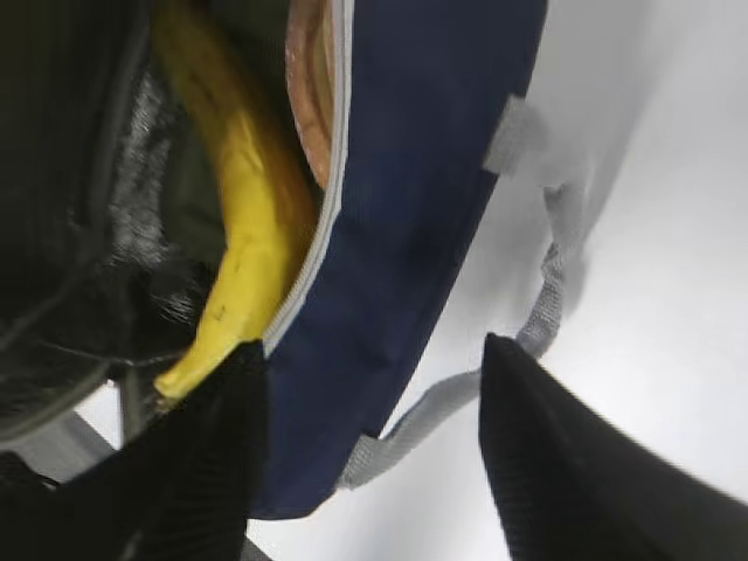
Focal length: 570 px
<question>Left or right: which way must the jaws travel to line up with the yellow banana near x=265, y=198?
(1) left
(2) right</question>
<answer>(1) left</answer>
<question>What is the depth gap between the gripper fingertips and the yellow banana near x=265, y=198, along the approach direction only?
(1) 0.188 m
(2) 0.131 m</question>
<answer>(2) 0.131 m</answer>
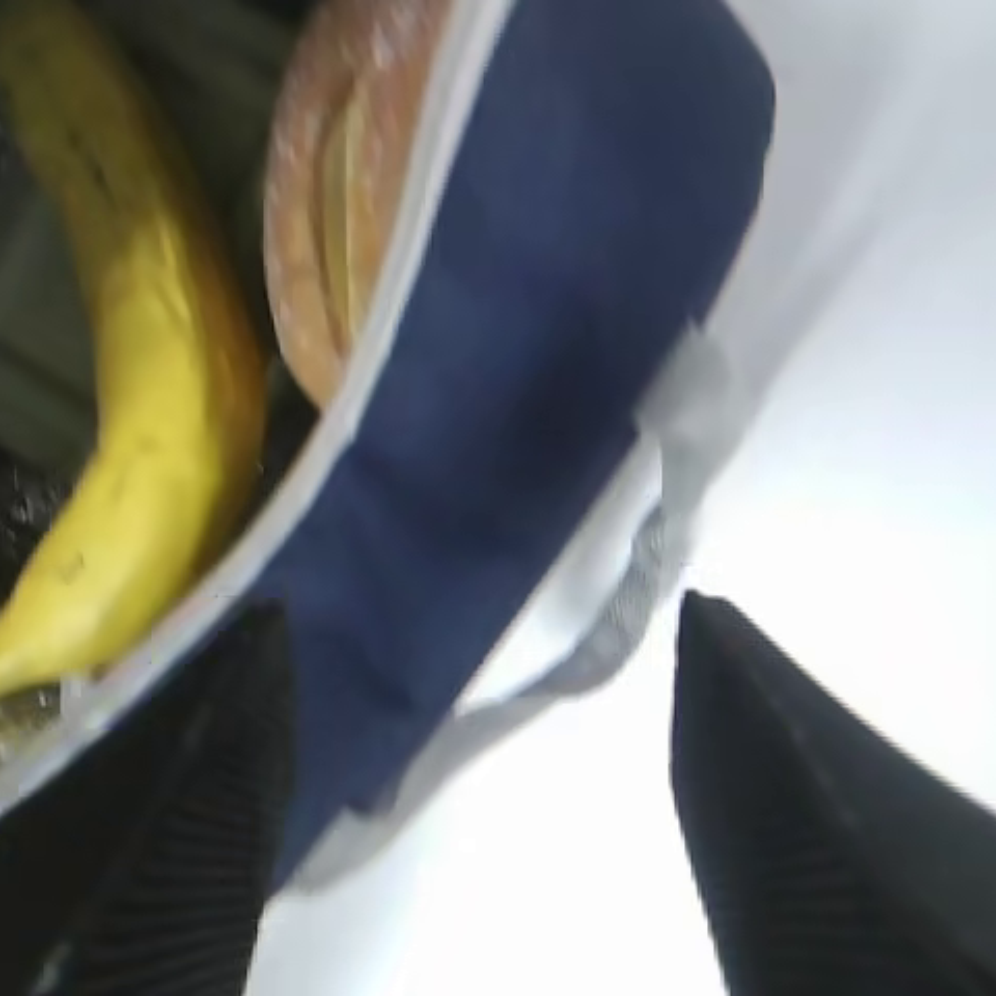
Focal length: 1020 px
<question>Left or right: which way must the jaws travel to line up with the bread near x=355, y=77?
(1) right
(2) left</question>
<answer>(2) left</answer>
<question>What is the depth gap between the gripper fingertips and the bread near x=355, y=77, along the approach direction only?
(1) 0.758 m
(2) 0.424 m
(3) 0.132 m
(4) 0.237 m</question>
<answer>(3) 0.132 m</answer>
